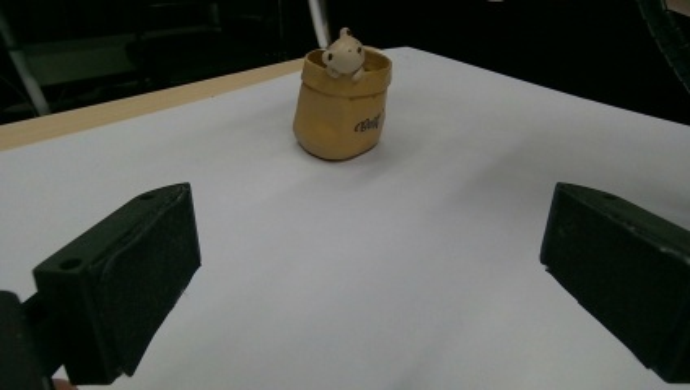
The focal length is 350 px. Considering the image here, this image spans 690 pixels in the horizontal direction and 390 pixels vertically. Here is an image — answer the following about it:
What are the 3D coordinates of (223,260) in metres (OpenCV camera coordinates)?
(-0.071, 0.039, 0.208)

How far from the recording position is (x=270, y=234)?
0.230 metres

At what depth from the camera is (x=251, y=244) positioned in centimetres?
22.1

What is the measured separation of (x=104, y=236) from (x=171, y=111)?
33.9cm

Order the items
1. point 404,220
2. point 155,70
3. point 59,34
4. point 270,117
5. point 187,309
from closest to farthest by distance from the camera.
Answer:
point 187,309
point 404,220
point 270,117
point 155,70
point 59,34

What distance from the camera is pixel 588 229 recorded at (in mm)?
77

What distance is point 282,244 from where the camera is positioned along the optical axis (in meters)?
0.224

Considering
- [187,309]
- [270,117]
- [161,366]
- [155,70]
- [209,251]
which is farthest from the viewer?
[155,70]

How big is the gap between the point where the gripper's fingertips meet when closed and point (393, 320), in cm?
9.6

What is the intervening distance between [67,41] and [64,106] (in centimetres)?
43.8

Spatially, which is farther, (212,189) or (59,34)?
(59,34)

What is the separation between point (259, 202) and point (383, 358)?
139mm

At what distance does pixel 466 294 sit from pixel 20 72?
1.601m

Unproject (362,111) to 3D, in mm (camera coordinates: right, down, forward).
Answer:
(15, -67, 286)

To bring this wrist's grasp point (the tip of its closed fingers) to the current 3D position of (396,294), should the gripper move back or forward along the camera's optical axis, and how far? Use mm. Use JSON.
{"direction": "forward", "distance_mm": 87}

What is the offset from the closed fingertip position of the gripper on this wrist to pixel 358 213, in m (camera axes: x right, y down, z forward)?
(0.000, 0.007, 0.143)

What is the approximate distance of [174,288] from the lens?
0.082 meters

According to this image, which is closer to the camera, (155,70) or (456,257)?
(456,257)

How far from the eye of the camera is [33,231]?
21.2 centimetres

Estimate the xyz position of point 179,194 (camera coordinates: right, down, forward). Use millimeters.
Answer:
(-41, 0, 88)

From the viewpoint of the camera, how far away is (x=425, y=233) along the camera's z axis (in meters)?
0.245

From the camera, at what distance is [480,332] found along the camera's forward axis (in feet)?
0.607

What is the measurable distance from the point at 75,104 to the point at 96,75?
1.335 ft

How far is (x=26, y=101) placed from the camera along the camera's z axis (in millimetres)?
1401

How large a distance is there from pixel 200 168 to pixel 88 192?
77 millimetres

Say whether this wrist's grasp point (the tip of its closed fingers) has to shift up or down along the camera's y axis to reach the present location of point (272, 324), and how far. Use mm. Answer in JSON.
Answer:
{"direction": "down", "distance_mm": 59}

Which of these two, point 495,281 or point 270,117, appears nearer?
point 495,281
